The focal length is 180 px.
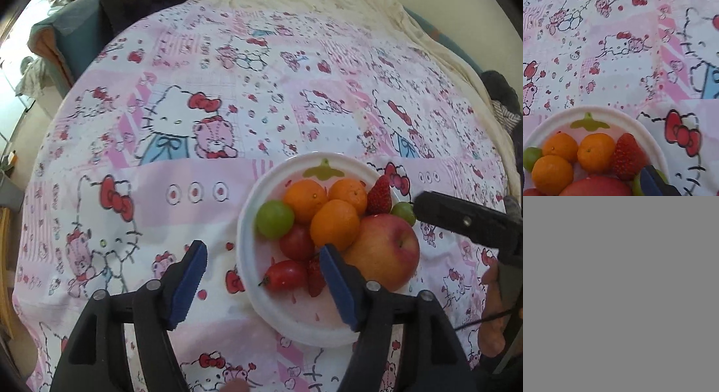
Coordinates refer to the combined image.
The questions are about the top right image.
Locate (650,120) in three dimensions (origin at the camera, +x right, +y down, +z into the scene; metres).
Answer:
(0.030, 0.022, 0.186)

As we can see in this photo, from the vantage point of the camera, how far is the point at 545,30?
1.098ft

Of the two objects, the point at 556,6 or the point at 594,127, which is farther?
the point at 556,6

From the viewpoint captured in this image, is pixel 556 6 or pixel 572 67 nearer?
pixel 572 67

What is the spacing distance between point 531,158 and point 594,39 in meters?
0.199

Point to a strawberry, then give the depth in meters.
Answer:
[627,157], 0.153 meters

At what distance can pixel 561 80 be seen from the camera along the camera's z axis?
0.846 ft

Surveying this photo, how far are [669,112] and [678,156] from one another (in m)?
0.045

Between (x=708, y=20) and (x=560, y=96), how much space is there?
235 millimetres

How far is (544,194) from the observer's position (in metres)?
0.178

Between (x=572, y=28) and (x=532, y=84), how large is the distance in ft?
0.418

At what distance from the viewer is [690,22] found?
218 millimetres

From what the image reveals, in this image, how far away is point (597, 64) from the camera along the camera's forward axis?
0.246m

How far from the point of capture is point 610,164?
169mm

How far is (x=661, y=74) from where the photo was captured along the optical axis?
0.198 metres

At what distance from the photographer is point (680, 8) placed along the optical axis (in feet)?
0.775

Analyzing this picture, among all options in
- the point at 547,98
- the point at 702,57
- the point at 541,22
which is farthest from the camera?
the point at 541,22

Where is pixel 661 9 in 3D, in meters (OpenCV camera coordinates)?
(0.068, -0.135, 0.252)
